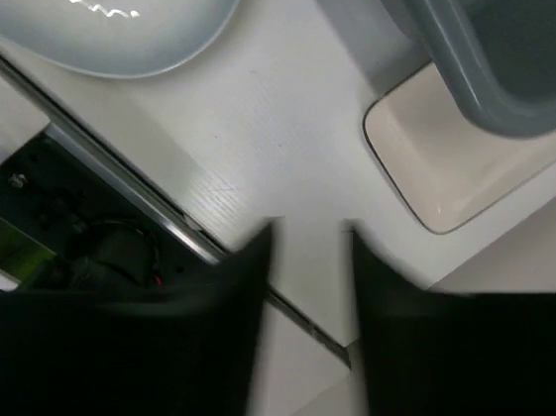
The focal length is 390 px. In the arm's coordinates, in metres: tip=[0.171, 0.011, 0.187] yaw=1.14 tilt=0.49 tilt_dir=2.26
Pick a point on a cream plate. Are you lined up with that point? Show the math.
Cream plate: pixel (446, 159)
Where the gripper would land: (268, 107)
Error right in the image ≈ 0.161 m
Error up in the image ≈ -0.059 m
Image right, in the arm's axes = (cos(yaw), sin(yaw)) = (cos(1.14), sin(1.14)) = (0.418, 0.909)
Image up, in the arm's axes = (-sin(yaw), cos(yaw)) = (-0.909, 0.418)
Move = error right · image right + error up · image up = 0.161 · (0.418, 0.909) + (-0.059) · (-0.909, 0.418) = (0.121, 0.122) m
New position = tip + move = (0.171, 0.011) + (0.121, 0.122) = (0.292, 0.133) m
Distance to move = √(0.121² + 0.122²) = 0.172 m
Lined up (within 0.02 m)? 0.172 ≥ 0.02, so no
